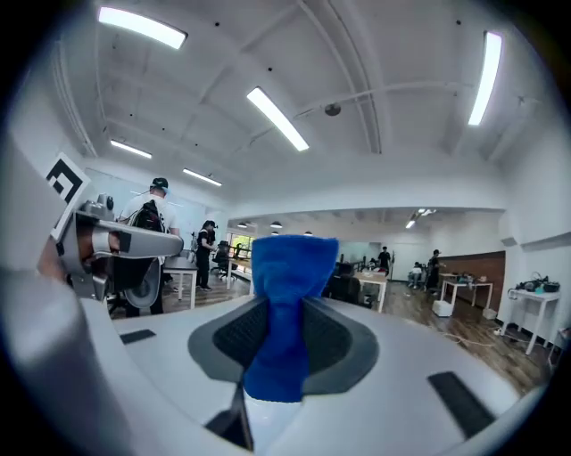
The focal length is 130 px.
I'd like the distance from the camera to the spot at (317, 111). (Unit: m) 2.03 meters
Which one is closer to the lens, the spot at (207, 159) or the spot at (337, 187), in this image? the spot at (337, 187)
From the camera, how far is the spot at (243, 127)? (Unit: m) 2.69 meters
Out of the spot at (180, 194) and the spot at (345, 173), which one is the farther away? the spot at (180, 194)
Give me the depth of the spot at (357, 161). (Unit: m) 2.71 meters
